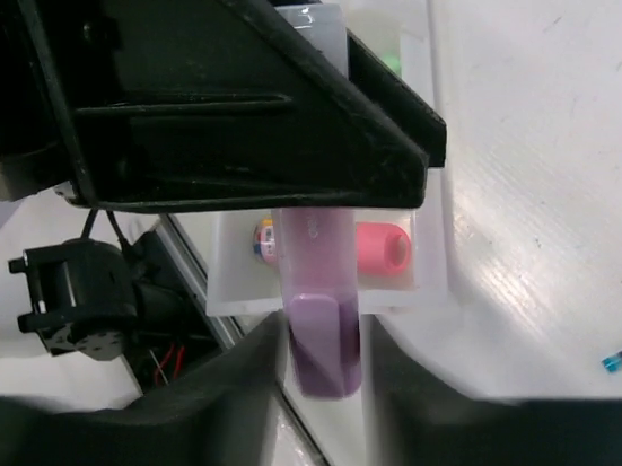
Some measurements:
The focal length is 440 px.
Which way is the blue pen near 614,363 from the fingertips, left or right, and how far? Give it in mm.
right: 191 mm
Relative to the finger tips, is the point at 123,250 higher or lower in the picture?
higher
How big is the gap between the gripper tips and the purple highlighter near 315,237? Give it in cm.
3.7 cm
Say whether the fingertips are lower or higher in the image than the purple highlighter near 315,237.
lower
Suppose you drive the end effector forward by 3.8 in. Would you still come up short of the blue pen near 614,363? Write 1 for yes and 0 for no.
0
